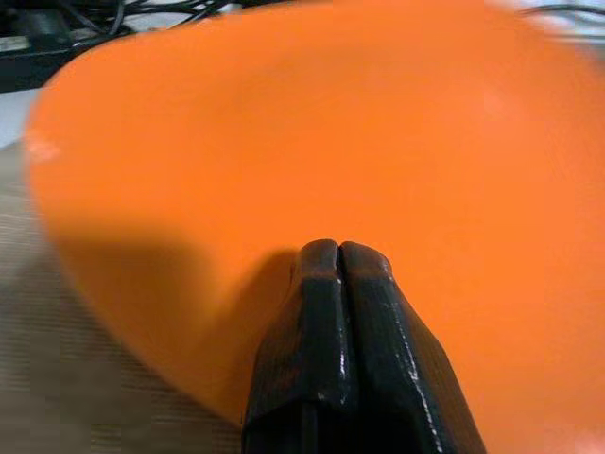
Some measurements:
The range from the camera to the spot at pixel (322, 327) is 6.2cm.
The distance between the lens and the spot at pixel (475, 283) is 10.9cm.
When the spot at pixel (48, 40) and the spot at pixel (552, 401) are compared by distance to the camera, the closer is the spot at pixel (552, 401).
